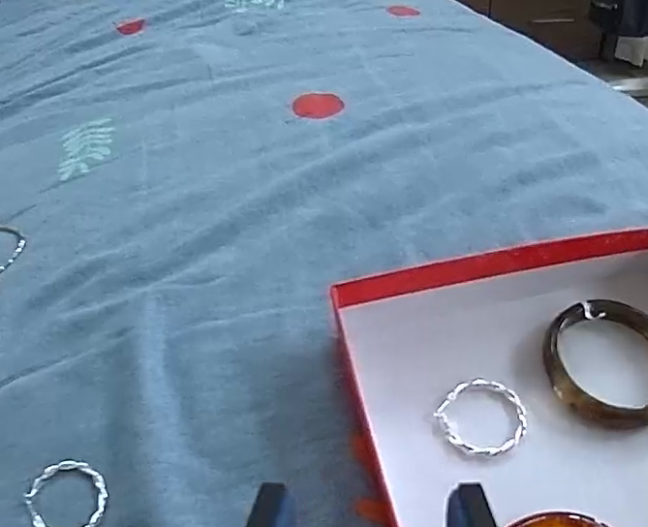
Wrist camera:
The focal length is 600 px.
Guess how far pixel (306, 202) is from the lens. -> 0.385 m.
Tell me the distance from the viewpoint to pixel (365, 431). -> 0.235 m.
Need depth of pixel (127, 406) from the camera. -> 0.265 m.
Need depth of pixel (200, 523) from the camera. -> 0.222 m.
